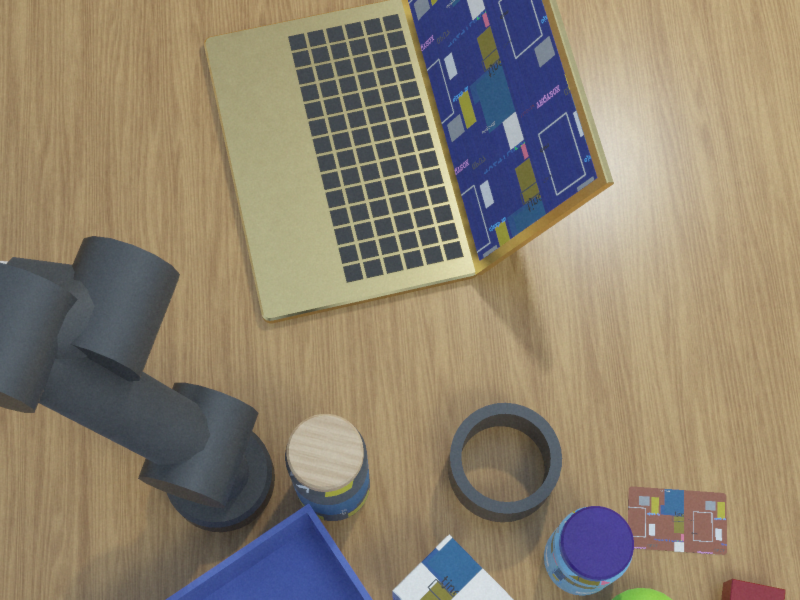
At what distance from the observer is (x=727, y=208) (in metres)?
1.210

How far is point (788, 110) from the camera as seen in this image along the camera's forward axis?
1243mm

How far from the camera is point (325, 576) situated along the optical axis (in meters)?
1.096

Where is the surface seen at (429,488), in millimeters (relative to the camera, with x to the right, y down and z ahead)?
(26, 166, 1124)

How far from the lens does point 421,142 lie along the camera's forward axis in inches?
47.89

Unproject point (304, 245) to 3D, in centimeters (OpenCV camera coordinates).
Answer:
(-8.9, -5.1, 118.3)

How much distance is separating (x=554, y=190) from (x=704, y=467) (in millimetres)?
282

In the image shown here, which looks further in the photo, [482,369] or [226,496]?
[482,369]

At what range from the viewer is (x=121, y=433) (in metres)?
0.899

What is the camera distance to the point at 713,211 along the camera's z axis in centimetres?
120.9

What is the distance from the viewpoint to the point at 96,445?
113.5 cm

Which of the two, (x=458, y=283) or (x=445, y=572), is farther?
(x=458, y=283)

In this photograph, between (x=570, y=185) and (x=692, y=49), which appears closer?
(x=570, y=185)

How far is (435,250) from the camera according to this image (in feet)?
3.876

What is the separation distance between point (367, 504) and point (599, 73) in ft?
1.575

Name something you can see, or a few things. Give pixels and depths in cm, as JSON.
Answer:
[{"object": "jar", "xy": [589, 550], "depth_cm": 100.3}, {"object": "laptop", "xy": [400, 145], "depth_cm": 121.5}]

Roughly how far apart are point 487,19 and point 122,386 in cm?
50.0

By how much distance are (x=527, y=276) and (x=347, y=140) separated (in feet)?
0.705
